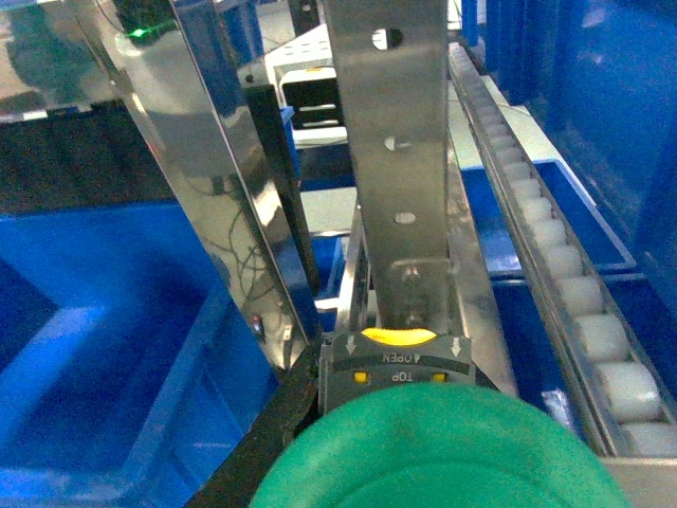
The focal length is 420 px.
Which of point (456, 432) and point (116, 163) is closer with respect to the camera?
point (456, 432)

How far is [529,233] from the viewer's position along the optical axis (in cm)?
35.4

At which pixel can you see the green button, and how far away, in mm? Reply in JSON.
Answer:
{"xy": [423, 449], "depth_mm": 68}

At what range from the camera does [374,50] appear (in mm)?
183

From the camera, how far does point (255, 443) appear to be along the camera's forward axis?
2.87 inches

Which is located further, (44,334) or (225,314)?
(44,334)

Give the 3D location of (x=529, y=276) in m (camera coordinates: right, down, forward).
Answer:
(0.143, 0.012, 0.331)

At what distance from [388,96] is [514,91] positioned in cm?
40.8

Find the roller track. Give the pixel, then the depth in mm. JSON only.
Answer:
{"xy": [570, 287], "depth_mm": 292}

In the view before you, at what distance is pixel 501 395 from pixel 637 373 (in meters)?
0.213

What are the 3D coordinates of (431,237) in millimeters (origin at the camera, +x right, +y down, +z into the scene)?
(50, -14, 248)

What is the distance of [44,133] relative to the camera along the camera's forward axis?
501 mm

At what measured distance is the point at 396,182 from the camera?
22.8cm

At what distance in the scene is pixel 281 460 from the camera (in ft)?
0.225

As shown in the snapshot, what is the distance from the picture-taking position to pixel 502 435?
6.8 centimetres

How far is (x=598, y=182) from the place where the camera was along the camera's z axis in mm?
345

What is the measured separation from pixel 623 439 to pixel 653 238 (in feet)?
0.418

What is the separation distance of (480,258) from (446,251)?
0.068 metres

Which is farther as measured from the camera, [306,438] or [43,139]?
[43,139]
